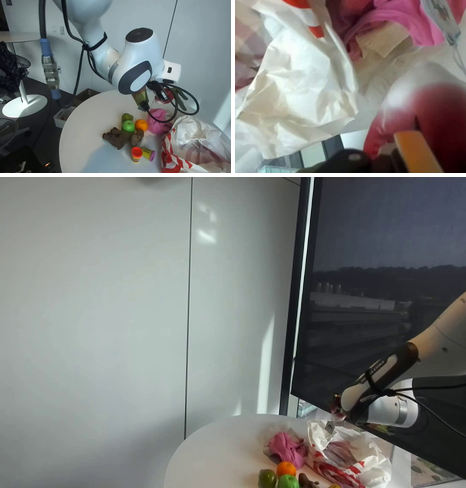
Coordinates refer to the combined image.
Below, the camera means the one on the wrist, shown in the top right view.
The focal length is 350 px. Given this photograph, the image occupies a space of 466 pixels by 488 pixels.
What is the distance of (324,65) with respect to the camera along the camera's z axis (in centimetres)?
40.7

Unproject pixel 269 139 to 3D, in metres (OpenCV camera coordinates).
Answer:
(-0.101, 0.067, 0.444)

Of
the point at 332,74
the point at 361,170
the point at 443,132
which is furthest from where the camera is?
the point at 332,74

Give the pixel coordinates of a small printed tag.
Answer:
(439, 5)

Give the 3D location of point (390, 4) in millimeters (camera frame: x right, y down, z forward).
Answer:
(50, -102, 433)

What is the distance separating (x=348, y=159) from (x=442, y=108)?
0.142 feet

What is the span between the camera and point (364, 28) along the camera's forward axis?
0.48 metres

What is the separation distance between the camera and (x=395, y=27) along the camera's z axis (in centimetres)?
47.4

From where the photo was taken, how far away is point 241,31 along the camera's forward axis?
1.515ft

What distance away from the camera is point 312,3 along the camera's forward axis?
389 mm

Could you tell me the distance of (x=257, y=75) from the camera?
430 mm

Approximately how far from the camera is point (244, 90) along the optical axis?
1.595 ft

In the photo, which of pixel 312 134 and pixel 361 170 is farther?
pixel 312 134

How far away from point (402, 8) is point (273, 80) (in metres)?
0.18

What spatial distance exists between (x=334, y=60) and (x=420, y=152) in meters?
0.30

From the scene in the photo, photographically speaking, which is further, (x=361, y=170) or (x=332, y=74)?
(x=332, y=74)

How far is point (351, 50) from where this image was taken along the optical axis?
19.27 inches

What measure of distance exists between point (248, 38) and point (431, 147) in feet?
1.28
